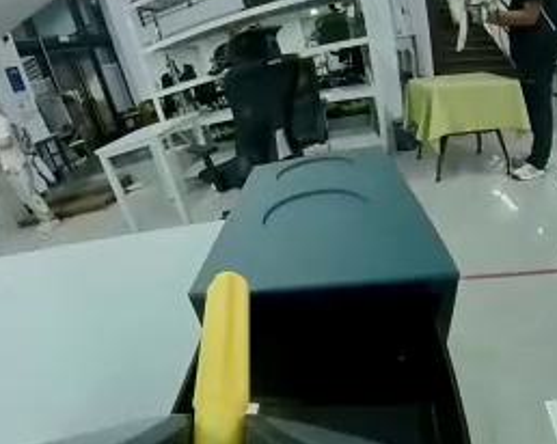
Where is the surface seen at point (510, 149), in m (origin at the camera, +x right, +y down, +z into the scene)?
(2.019, -0.655, 2.619)

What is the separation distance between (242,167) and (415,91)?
151.2 cm

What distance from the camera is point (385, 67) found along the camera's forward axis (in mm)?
2829

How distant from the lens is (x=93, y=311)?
32.1cm

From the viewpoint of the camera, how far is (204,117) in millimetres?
3014

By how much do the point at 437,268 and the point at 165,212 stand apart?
9.767 feet

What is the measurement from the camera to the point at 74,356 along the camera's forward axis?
26.1 cm

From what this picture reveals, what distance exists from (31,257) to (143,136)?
197.8 centimetres

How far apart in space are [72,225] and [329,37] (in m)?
3.25

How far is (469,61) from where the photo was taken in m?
4.68

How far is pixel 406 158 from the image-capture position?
9.348ft

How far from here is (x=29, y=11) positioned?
120.41 inches

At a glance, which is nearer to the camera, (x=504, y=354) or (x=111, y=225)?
(x=504, y=354)

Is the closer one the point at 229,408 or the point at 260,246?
the point at 229,408

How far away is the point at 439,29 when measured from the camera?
458.2cm

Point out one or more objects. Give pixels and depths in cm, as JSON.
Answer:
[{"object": "screwdriver", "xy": [221, 361], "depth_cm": 10.6}, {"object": "box", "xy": [337, 255], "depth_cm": 19.3}]

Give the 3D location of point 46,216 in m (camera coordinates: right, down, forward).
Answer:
(-2.894, -0.133, 3.468)

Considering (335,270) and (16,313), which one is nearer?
(335,270)
